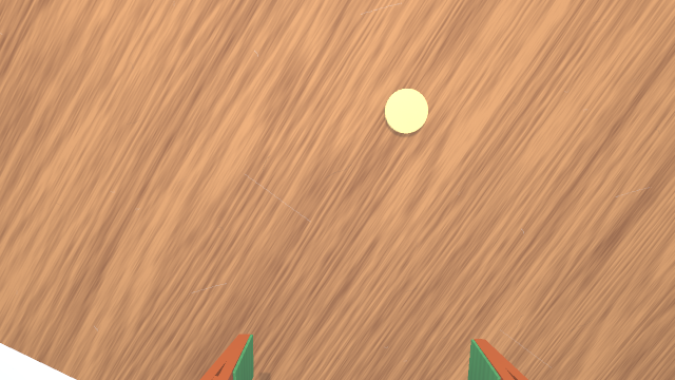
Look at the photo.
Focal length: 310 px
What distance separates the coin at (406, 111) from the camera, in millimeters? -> 145 millimeters
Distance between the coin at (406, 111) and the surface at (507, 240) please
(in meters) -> 0.084 meters
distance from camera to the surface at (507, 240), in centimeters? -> 15.9 centimeters
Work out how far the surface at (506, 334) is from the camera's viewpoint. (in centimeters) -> 16.7 centimeters
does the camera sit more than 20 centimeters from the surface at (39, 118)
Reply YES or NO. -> NO
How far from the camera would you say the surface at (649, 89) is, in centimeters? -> 15.1 centimeters
